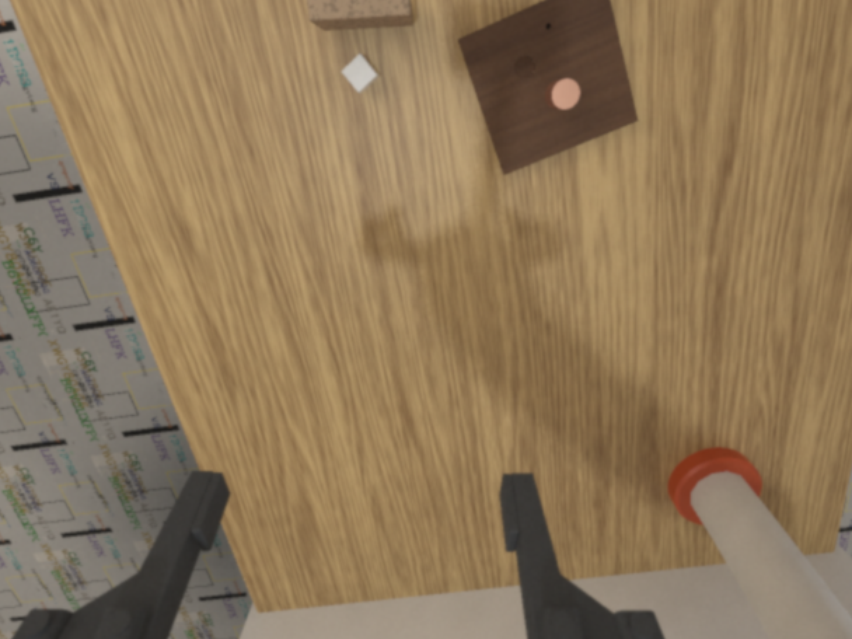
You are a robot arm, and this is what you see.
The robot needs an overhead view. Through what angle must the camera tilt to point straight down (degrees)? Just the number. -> 23
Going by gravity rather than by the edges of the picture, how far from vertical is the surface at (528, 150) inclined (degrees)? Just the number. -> 90
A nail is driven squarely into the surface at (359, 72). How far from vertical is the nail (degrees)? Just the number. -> 0
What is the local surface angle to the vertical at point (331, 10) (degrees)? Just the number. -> 89
